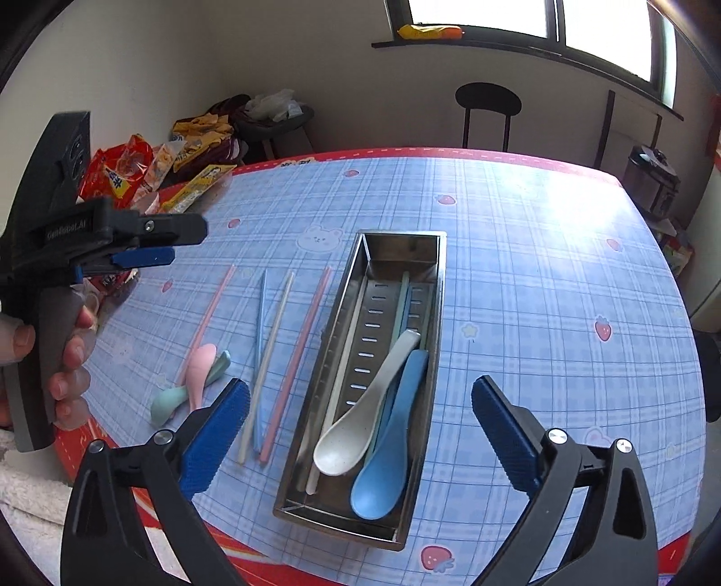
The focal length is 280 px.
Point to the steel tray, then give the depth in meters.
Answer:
[316, 388], 0.207 meters

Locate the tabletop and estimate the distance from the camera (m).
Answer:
(518,253), 0.290 m

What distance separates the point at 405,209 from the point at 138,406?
0.462 meters

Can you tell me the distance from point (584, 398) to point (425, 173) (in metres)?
0.394

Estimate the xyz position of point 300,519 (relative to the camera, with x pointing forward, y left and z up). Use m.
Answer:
(0.146, 0.041, -0.154)

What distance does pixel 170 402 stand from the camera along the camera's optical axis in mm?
247

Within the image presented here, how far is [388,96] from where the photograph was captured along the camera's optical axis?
940 mm

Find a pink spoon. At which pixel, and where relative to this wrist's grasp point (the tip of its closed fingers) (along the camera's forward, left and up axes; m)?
[201, 370], offset (0.133, 0.174, -0.041)

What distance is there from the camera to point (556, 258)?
274 mm

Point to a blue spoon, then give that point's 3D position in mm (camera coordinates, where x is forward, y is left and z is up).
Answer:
(388, 446), at (188, -22, -111)

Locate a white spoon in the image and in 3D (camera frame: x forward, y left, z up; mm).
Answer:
(361, 415), at (213, -2, -94)

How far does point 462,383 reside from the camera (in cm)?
22.4

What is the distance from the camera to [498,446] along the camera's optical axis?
7.9 cm

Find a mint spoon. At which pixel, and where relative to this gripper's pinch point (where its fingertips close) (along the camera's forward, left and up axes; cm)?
[180, 397], offset (12.4, 20.3, -7.4)

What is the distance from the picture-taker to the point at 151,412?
0.242m

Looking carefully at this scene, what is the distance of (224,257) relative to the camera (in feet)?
1.282

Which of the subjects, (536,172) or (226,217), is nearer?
(536,172)

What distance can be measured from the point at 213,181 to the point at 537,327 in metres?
0.612

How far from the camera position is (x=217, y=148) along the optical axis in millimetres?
752

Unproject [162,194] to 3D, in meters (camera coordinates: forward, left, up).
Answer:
(0.650, 0.601, 0.321)

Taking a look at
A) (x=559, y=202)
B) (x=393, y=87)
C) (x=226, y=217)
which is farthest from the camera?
(x=393, y=87)

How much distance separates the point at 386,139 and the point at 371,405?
122.9cm
